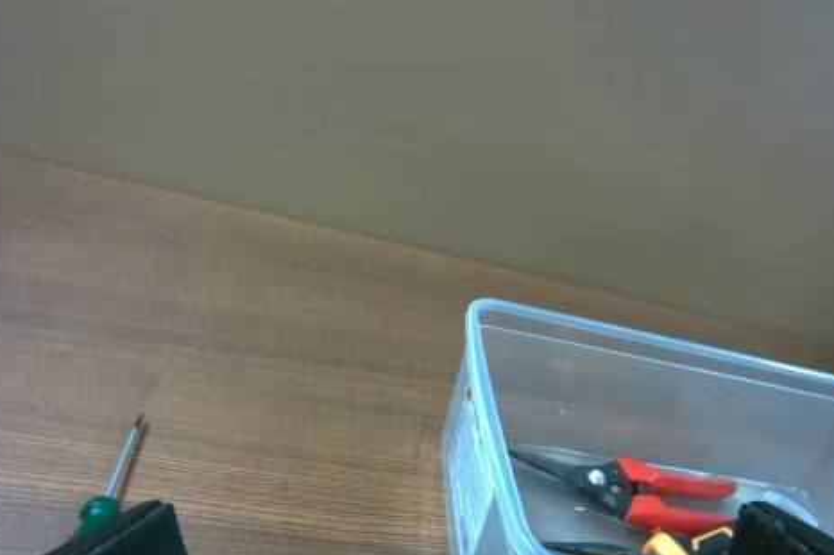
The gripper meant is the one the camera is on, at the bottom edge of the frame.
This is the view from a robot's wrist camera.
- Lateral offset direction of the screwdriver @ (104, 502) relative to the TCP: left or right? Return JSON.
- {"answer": "left"}
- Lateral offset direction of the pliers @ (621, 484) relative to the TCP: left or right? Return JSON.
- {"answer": "right"}
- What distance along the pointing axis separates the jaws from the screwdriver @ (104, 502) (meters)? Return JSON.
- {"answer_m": 0.125}
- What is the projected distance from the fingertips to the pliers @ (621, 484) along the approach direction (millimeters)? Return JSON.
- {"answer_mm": 214}
